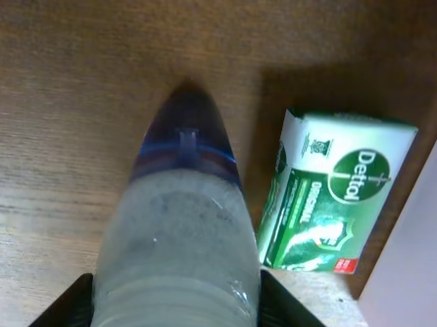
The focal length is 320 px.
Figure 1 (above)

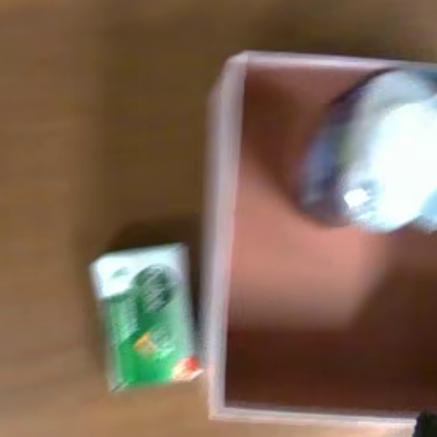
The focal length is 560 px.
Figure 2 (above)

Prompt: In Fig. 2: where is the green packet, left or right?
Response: left

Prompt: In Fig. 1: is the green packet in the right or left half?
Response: right

